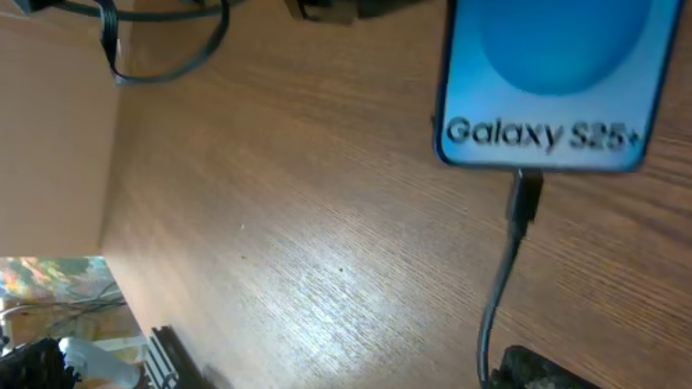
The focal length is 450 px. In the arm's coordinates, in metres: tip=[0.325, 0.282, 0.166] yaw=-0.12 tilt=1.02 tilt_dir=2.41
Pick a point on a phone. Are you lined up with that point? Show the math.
Phone: pixel (562, 24)
Where the gripper would land, going straight down: (601, 299)
Gap right in the image ~ 0.015 m, ignoring height (the point only appears left of the landing spot because of the viewpoint)
Gap up in the image ~ 0.102 m
Image right, in the arm's axes = (cos(yaw), sin(yaw)) = (cos(-0.12), sin(-0.12)) = (0.993, -0.120)
Image up, in the arm's axes = (-sin(yaw), cos(yaw)) = (0.120, 0.993)
Move = gap right * image right + gap up * image up = 0.015 * (0.993, -0.120) + 0.102 * (0.120, 0.993) = (0.027, 0.099) m
Target = tip + move = (0.325, 0.282) + (0.027, 0.099) = (0.352, 0.381) m
Distance to move = sqrt(0.027**2 + 0.099**2) = 0.103 m
Lined up (within 0.02 m)? 0.103 >= 0.02, so no
